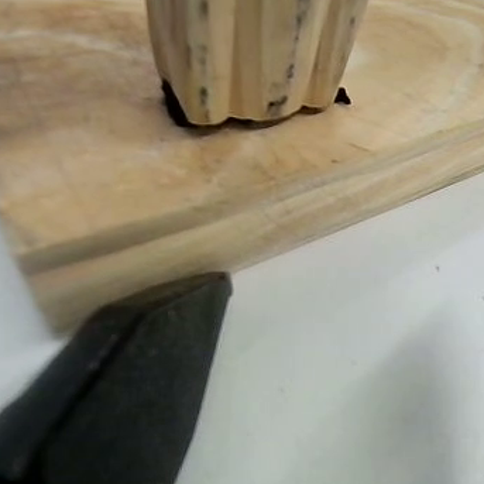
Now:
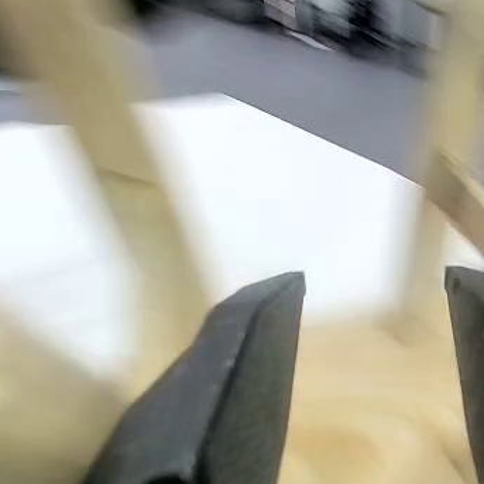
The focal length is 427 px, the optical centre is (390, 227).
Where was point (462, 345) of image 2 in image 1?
on the gripper
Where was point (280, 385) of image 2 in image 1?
on the gripper
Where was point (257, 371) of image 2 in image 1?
on the gripper
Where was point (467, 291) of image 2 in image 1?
on the gripper
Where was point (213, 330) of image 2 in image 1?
on the gripper
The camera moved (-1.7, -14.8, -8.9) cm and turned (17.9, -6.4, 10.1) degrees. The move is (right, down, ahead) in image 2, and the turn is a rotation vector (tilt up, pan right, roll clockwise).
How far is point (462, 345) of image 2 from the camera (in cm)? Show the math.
In image 1: it moves with the camera, so can't triangulate
Depth by eye ≈ 8.8 cm
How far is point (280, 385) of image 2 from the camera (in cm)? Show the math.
In image 1: it moves with the camera, so can't triangulate
Depth by eye ≈ 8.1 cm
